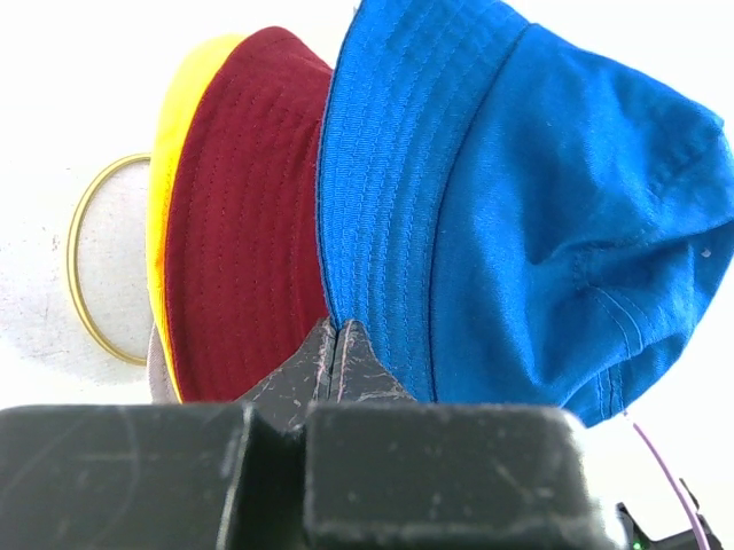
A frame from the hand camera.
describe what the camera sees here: A blue bucket hat overlaps a dark red one with yellow showing at its edge, on a pale surface with a gold-coloured ring beside them and dark gripper jaws in front.
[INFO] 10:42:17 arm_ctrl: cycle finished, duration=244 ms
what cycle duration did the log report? The log reported a cycle duration of 244 ms.
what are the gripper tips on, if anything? the brim of the blue hat
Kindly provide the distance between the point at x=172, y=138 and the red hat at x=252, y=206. 41 mm
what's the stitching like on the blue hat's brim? parallel curved rows
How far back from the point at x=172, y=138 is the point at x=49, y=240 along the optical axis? 60 mm
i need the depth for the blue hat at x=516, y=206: 192 mm
